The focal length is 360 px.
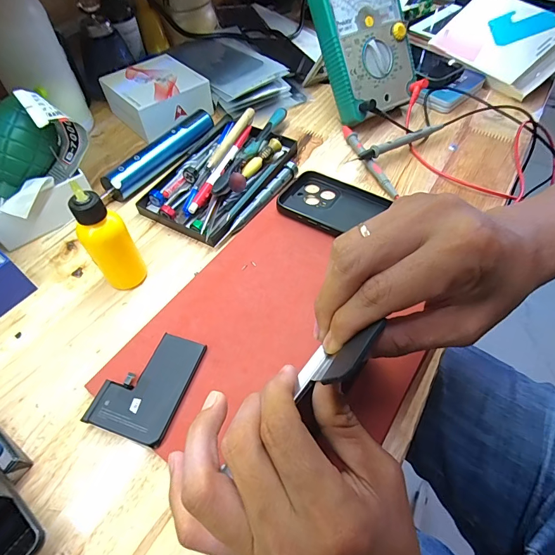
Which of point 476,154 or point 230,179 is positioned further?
point 476,154

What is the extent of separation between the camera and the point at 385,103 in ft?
1.46

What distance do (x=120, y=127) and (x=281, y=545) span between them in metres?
0.49

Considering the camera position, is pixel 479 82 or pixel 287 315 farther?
pixel 479 82

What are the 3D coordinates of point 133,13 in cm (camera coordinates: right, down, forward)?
(-20.1, -36.7, 50.4)

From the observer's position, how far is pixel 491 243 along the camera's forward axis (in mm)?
154

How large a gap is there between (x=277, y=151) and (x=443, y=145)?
20.5cm

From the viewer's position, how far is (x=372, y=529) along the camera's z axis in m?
0.14

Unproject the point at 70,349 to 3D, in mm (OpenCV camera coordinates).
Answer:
(-166, 58, 290)

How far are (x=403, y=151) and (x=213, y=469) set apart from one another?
0.40 m

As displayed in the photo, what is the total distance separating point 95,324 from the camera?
303 millimetres

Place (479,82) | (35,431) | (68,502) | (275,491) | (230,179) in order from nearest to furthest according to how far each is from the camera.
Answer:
1. (275,491)
2. (68,502)
3. (35,431)
4. (230,179)
5. (479,82)

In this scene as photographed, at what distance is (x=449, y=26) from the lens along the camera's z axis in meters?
0.54

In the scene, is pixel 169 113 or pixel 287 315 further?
pixel 169 113

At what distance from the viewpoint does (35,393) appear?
0.27 meters

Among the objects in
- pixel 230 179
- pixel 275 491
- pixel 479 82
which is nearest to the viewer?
pixel 275 491

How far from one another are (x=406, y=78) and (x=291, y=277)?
1.037 ft

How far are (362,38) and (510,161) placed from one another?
0.22 m

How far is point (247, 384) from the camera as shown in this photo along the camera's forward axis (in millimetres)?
263

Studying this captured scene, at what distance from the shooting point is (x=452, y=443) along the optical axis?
1.350 ft

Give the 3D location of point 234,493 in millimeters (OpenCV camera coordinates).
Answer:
(-19, 92, 155)

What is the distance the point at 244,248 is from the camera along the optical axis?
13.29 inches

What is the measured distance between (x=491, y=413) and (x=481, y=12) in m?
0.56
